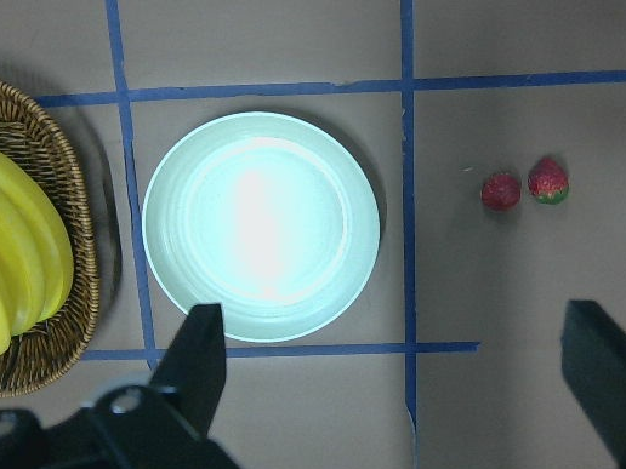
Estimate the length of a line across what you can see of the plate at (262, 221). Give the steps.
Real size ≈ 19.6 cm
Edge pixels: (156, 168), (365, 281)
Size in the image = √((365 − 156)² + (281 − 168)²) = 238 px
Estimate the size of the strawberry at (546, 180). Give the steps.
Real size ≈ 3.5 cm
Edge pixels: (533, 167), (564, 198)
Size in the image = √((564 − 533)² + (198 − 167)²) = 44 px
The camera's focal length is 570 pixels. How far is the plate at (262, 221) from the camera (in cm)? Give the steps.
Depth = focal length × real size / size in the image = 570 × 19.6 / 238 = 46.9 cm
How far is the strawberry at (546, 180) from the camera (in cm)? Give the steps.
Depth = focal length × real size / size in the image = 570 × 3.5 / 44 = 45.3 cm
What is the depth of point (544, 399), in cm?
52.4
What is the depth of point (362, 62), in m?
0.47
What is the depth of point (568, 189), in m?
0.47
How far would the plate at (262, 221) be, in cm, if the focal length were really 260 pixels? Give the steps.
Depth = focal length × real size / size in the image = 260 × 19.6 / 238 = 21.4 cm
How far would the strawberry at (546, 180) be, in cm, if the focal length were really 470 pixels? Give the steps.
Depth = focal length × real size / size in the image = 470 × 3.5 / 44 = 37.4 cm
